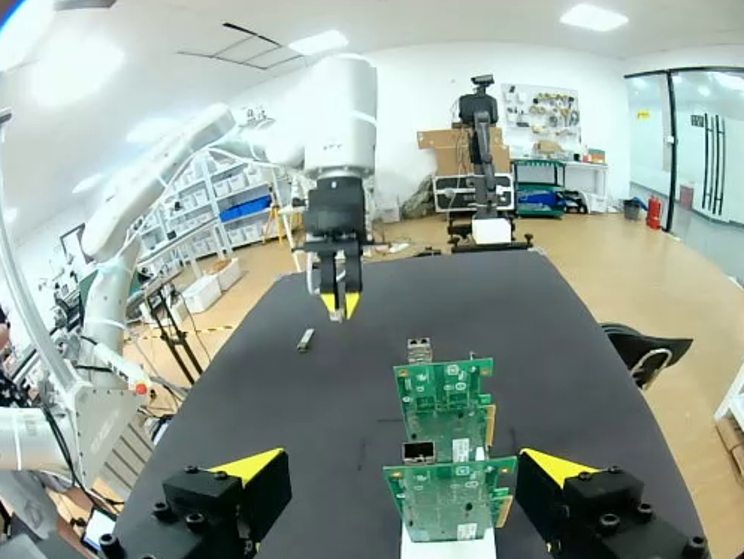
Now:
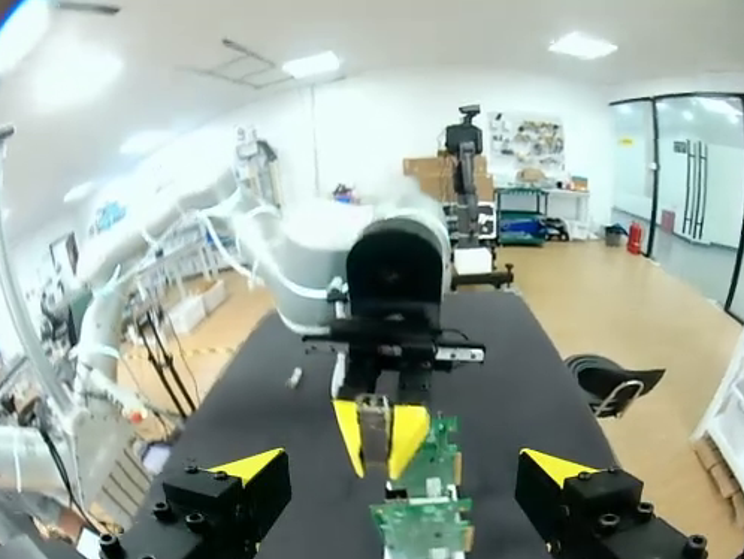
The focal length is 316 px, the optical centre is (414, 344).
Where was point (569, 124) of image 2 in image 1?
[585, 97]
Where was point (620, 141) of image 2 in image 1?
[637, 114]
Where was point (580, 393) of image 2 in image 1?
[615, 356]
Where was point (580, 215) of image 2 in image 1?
[598, 188]
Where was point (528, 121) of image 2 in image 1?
[542, 93]
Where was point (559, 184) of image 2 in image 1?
[576, 157]
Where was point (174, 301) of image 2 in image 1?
[188, 281]
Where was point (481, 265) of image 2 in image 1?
[500, 235]
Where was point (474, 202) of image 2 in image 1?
[491, 172]
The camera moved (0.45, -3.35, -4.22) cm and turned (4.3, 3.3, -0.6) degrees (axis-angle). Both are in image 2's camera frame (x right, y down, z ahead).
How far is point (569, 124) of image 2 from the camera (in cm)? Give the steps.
Same point in image 1: (585, 97)
Lens distortion: too large to triangulate
Depth ~ 285.6 cm
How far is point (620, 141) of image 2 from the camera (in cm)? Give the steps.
Same point in image 1: (637, 114)
Lens distortion: too large to triangulate
Depth ~ 291.0 cm
